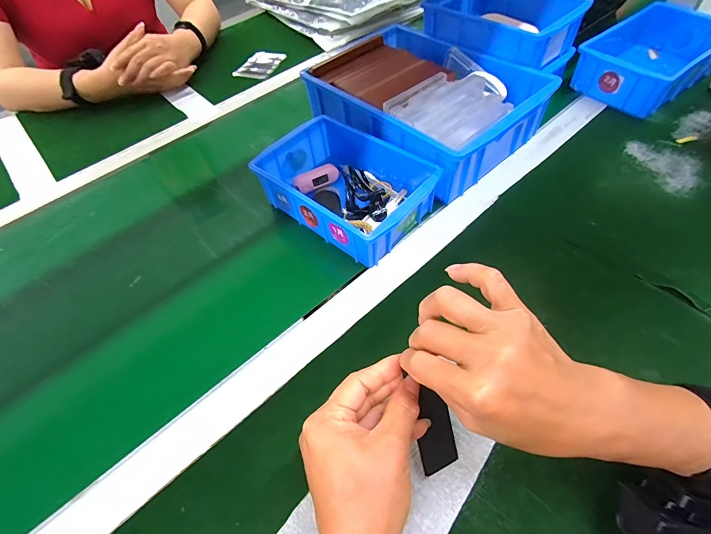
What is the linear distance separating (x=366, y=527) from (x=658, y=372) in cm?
28.9

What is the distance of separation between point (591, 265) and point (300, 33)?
2.312 ft

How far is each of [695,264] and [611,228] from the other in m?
0.083

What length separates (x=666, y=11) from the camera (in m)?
0.568

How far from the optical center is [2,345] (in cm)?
39.0

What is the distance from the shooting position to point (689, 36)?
1.847ft

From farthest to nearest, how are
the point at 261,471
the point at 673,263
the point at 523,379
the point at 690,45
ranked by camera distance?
the point at 690,45 > the point at 673,263 > the point at 261,471 > the point at 523,379

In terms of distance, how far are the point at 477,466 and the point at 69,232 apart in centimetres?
54.4

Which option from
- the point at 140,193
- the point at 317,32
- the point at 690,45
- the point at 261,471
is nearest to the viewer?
the point at 261,471

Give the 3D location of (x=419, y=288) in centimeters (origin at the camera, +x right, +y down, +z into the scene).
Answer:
(6.9, 2.3, 38.6)

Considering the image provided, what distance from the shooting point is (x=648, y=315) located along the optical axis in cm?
34.4

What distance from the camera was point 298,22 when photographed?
758 mm

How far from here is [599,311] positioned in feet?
1.147

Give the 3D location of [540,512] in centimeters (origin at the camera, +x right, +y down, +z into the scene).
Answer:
(13.5, 17.9, 26.2)

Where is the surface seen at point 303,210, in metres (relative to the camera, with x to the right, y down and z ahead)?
(-0.060, -0.065, 0.419)

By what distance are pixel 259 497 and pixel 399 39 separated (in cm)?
64.4

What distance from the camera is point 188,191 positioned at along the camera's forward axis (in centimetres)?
50.6

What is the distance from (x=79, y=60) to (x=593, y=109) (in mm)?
862

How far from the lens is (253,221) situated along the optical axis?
18.19 inches

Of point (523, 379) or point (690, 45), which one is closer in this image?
point (523, 379)

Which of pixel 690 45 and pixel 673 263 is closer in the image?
pixel 673 263

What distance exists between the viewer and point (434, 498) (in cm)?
27.3
